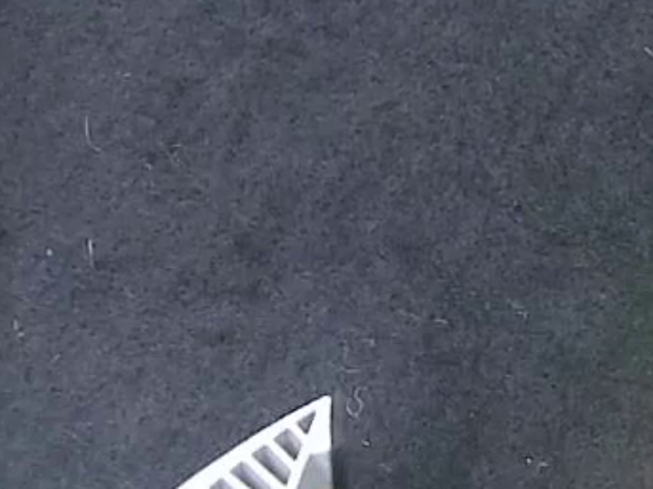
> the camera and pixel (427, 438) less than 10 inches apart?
yes
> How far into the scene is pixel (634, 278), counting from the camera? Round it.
approx. 7 inches
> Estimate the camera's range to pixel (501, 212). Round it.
approx. 7 inches
